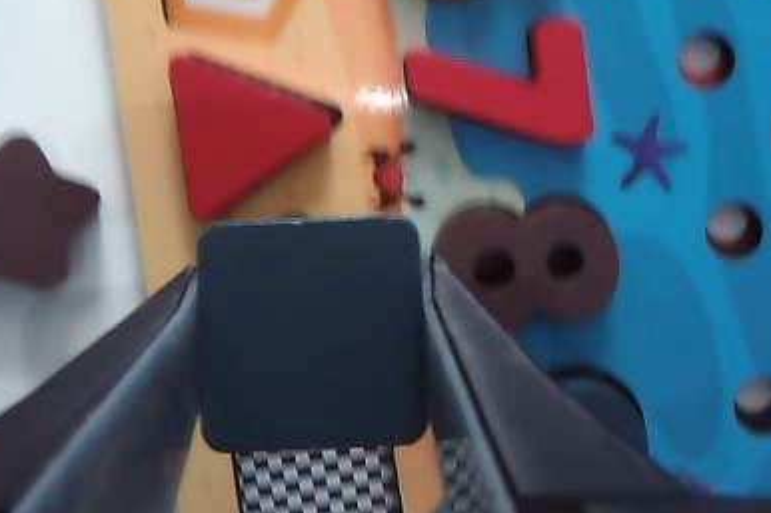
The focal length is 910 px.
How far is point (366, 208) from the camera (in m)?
0.184
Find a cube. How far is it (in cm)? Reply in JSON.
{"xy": [312, 330], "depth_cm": 12.0}
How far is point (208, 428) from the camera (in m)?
0.121
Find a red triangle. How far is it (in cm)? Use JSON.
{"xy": [238, 132], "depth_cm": 17.7}
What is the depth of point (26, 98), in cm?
18.3
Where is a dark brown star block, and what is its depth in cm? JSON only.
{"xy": [6, 208], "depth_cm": 17.2}
